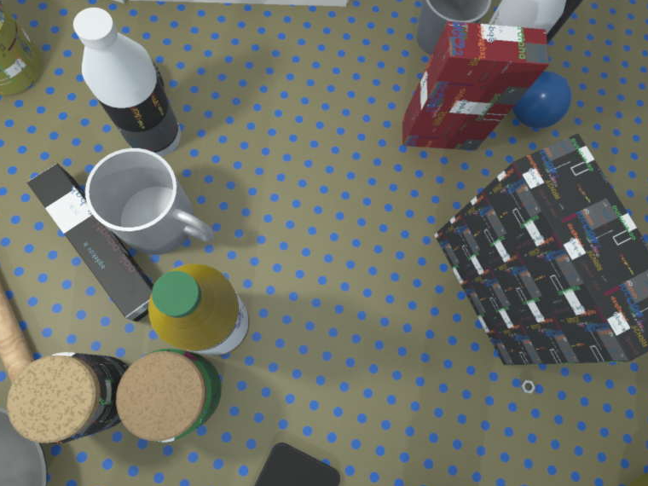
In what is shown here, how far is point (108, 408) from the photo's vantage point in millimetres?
431

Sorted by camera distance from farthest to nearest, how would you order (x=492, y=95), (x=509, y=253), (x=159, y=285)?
1. (x=492, y=95)
2. (x=509, y=253)
3. (x=159, y=285)

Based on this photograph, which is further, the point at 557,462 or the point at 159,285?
the point at 557,462

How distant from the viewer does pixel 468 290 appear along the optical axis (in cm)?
55.3

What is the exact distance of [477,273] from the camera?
515 mm

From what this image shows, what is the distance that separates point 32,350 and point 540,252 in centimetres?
50.0

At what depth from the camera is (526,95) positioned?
0.578 meters

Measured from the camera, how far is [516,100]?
1.633 ft

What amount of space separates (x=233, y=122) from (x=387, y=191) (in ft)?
0.665

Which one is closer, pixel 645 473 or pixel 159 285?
pixel 159 285

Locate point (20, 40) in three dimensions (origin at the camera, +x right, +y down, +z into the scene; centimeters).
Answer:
(-32.9, -22.0, 54.4)

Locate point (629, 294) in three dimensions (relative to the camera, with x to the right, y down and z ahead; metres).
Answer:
(0.223, 0.038, 0.358)

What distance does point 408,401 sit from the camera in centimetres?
53.1

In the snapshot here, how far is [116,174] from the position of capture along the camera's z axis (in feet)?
1.648

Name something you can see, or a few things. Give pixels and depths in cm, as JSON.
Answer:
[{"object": "jar", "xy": [168, 395], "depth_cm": 42.2}, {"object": "bottle", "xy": [205, 309], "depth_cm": 35.7}, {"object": "box", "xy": [94, 242], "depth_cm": 50.6}, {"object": "mug", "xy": [141, 199], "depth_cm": 56.0}]

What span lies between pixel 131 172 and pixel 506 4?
424 millimetres

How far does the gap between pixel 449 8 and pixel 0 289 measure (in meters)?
0.615

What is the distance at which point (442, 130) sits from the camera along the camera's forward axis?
0.565m
